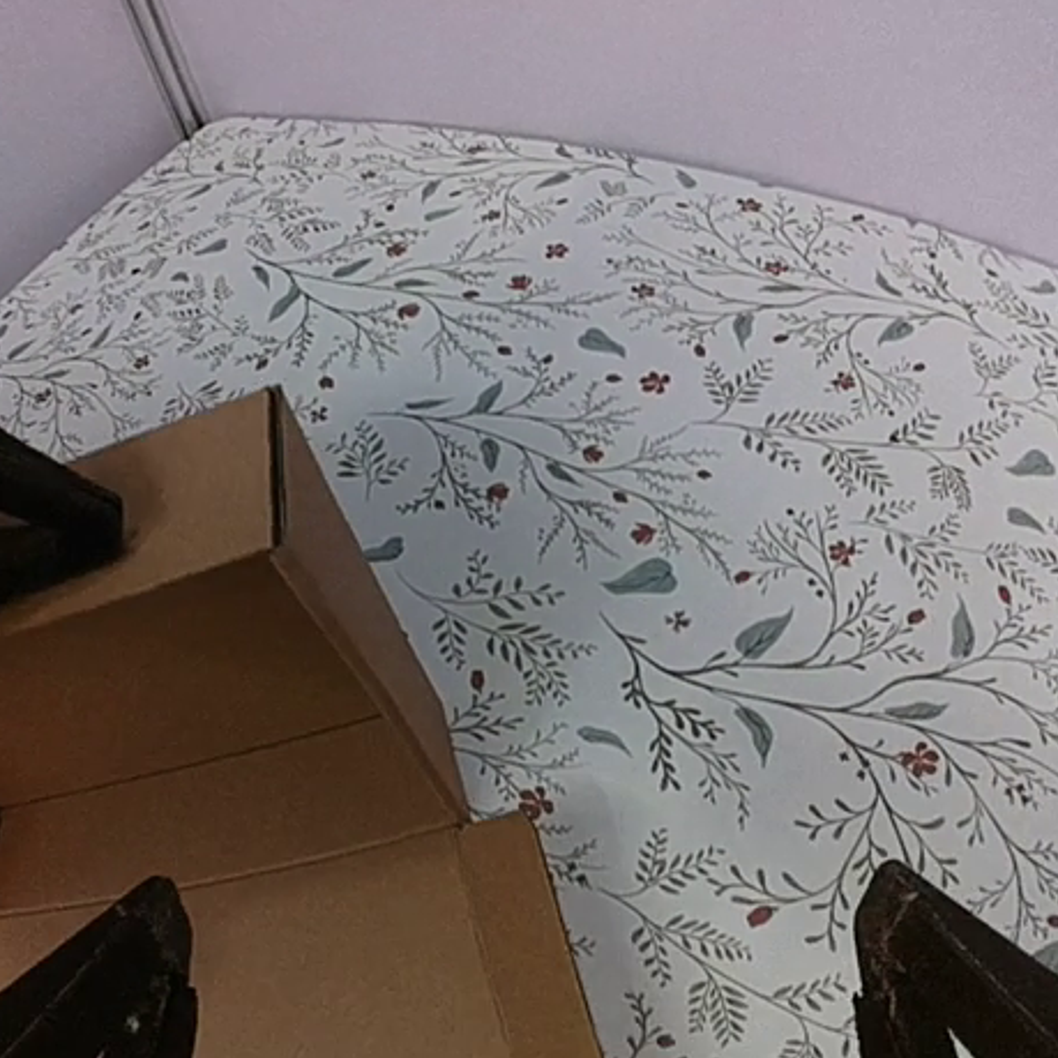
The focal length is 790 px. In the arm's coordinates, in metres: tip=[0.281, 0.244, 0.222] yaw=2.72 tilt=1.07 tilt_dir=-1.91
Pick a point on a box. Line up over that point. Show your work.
Box: pixel (210, 715)
Spot straight below the gripper: (607, 986)
Offset right in the image ~ -0.134 m
Offset up in the image ~ 0.090 m
Image right, in the arm's axes = (cos(yaw), sin(yaw)) = (cos(2.72), sin(2.72)) = (-0.912, 0.409)
Image up, in the arm's axes = (-sin(yaw), cos(yaw)) = (-0.409, -0.912)
Move = offset right * image right + offset up * image up = -0.134 * (-0.912, 0.409) + 0.090 * (-0.409, -0.912) = (0.085, -0.137) m
New position = tip + move = (0.281, 0.244) + (0.085, -0.137) = (0.366, 0.107) m
Distance to move = sqrt(0.085**2 + (-0.137)**2) = 0.161 m
Lined up before the move (within 0.02 m)? 0.161 >= 0.02, so no
